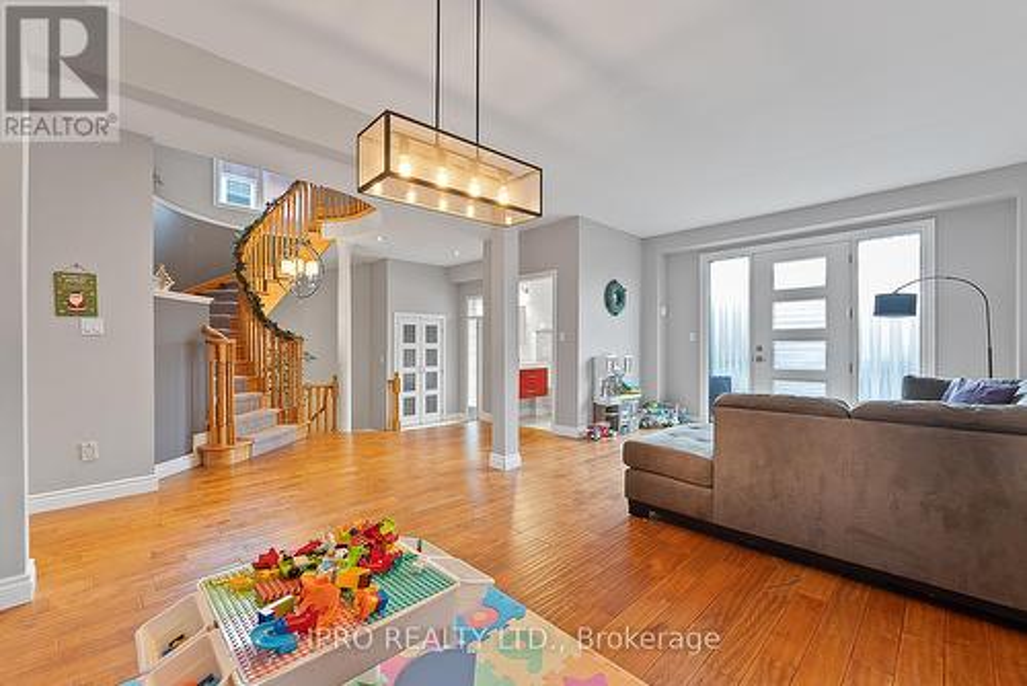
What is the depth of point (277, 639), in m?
0.993
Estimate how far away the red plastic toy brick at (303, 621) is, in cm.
103.8
